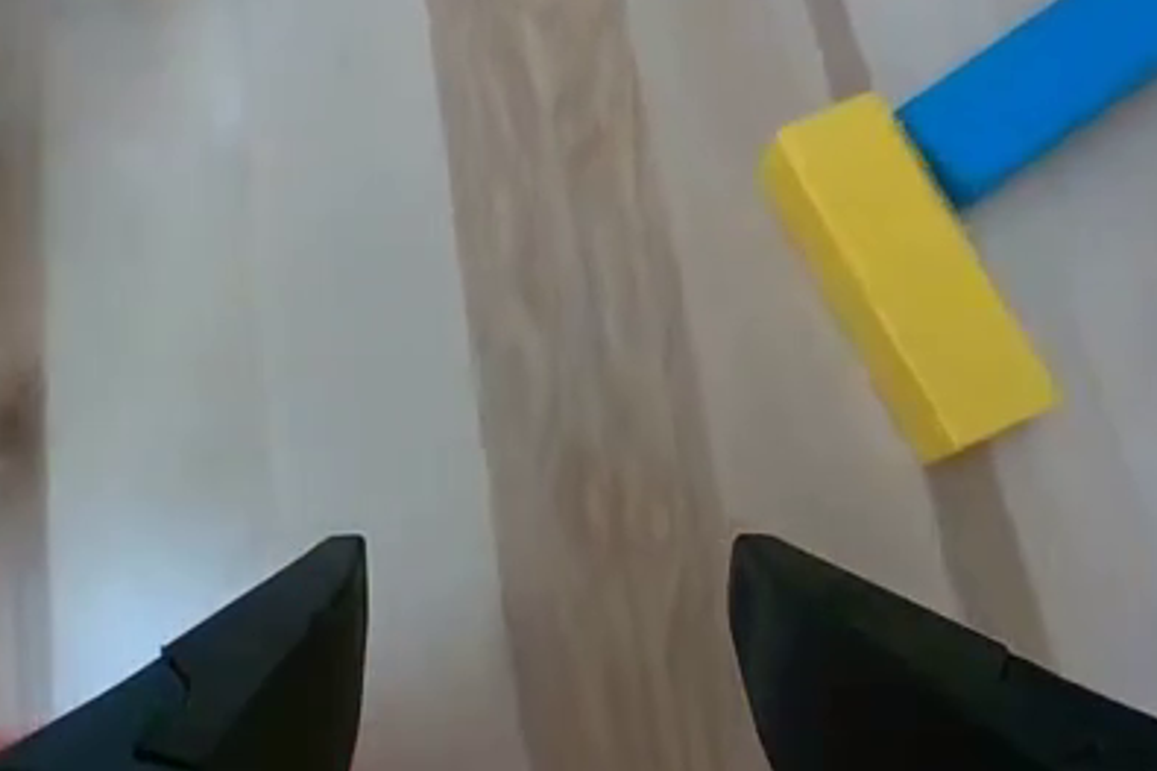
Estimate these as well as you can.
### Quick question, how long is the yellow block seen at (x=959, y=373)? Give it in millimetres. No need to be exact.
73

### How far should the jaws open to grab the yellow block seen at (x=959, y=373)? Give it in millimetres. No need to be exact.
29

### From the camera, how far is the blue block seen at (x=1102, y=42)? Give it in millimetres. No need to be exact.
204

### How far is it from the yellow block seen at (x=959, y=373) over to the blue block seen at (x=1102, y=42)? Give it in millimetres. No need to be exact.
86

